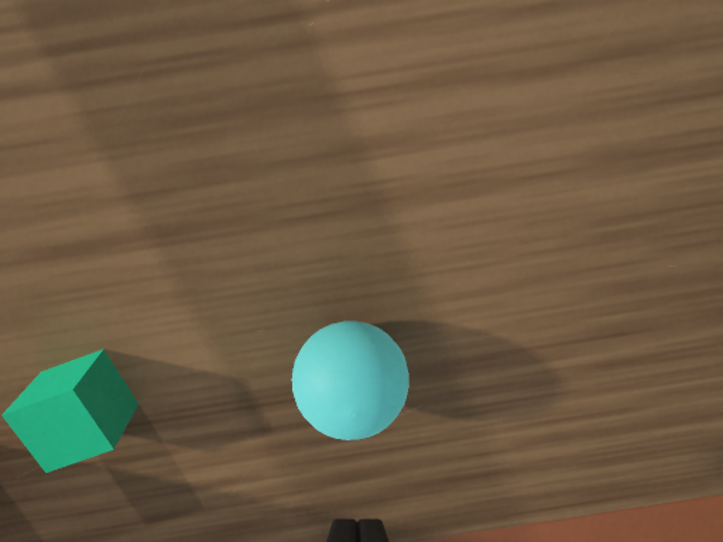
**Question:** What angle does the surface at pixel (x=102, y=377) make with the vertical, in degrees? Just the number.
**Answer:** 0

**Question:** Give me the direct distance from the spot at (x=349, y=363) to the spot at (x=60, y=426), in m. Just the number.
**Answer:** 0.099

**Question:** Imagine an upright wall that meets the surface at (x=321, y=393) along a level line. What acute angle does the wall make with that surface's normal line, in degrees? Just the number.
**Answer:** 35

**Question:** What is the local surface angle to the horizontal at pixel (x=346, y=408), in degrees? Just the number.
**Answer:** 9

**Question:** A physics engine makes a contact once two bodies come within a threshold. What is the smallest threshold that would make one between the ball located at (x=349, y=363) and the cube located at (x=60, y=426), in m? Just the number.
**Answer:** 0.064

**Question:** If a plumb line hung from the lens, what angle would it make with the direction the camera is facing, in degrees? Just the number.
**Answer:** 22

